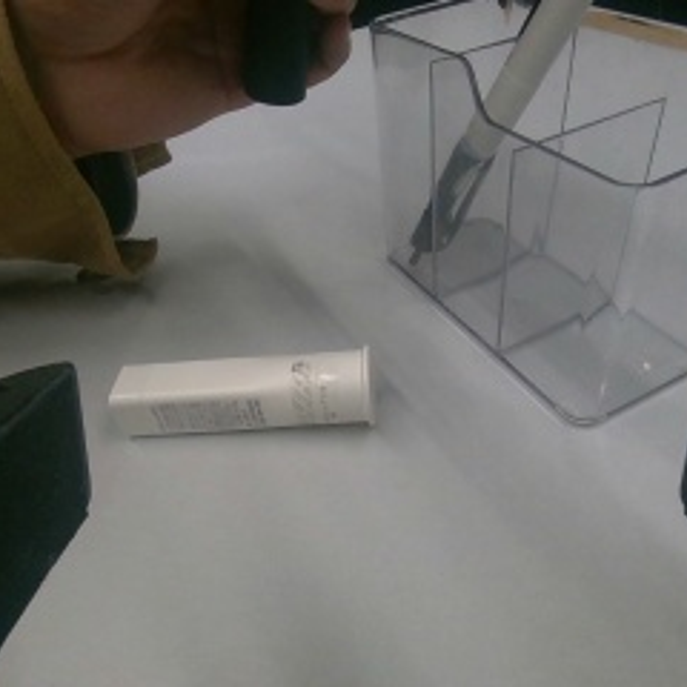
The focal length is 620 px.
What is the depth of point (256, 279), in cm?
28.7
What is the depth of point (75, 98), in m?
0.22
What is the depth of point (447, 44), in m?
0.24
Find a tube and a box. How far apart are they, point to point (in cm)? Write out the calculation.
Tube: at (241, 393), depth ≈ 20.3 cm
Box: at (639, 216), depth ≈ 14.9 cm
Difference across the image ≈ 11.2 cm
Depth difference = 20.3 − 14.9 = 5.4 cm
Total distance = √(difference across the image² + depth difference²) = √(11.2² + 5.4²) = 12.4 cm
